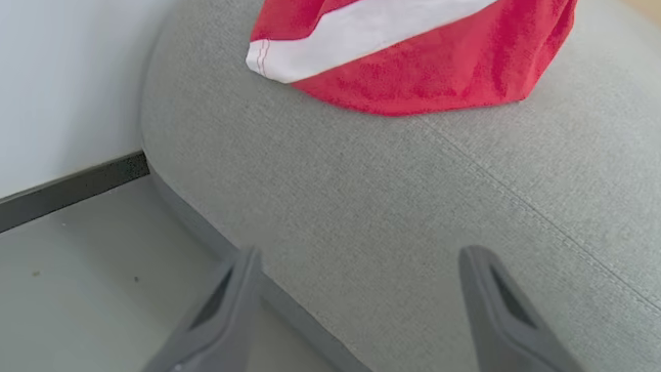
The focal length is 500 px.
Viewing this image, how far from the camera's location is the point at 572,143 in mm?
399

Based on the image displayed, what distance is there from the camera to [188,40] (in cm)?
47.8

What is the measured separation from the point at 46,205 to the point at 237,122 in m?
0.297

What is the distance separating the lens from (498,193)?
1.216ft

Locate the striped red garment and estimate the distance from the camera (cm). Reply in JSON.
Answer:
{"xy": [434, 9], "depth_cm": 37.1}

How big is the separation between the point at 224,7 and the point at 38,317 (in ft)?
1.184

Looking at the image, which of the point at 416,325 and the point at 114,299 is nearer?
the point at 416,325

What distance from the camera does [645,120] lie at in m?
0.490

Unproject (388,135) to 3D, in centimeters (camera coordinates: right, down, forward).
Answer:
(4.7, -4.0, 39.7)

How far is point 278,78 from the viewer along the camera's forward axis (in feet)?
1.365

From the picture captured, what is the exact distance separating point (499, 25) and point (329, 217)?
206 millimetres

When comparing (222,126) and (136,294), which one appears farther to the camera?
(136,294)

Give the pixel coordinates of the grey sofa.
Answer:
(494, 244)

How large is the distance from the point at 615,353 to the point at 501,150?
0.583ft

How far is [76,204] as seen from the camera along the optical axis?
2.092ft

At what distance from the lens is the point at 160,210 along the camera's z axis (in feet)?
2.229

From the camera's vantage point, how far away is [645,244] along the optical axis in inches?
14.05

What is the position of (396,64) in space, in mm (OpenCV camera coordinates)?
(51, -92, 382)

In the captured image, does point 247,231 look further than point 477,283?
Yes
